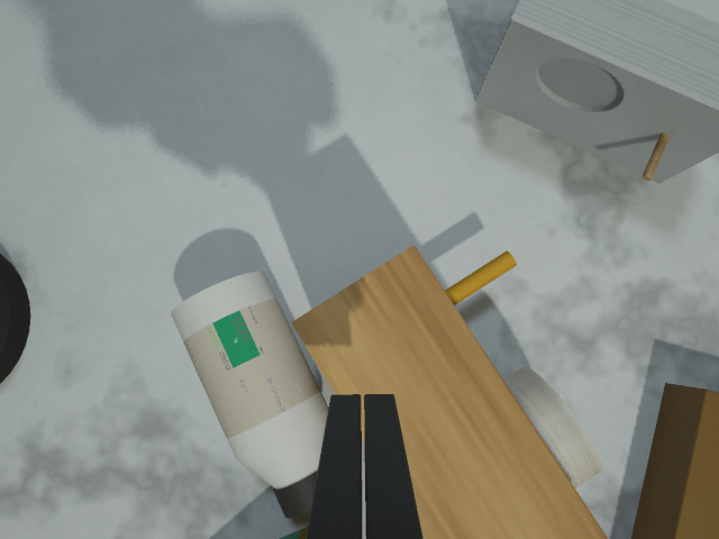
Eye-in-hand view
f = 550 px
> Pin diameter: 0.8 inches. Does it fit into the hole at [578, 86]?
yep
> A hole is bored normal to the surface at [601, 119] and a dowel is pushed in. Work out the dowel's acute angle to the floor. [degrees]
about 0°
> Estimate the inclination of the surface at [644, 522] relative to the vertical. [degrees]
about 0°
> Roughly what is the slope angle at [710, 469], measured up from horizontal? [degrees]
about 0°
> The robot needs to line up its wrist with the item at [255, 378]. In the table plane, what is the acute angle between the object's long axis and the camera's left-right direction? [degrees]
about 64°
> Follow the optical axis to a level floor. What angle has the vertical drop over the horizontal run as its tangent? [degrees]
about 83°
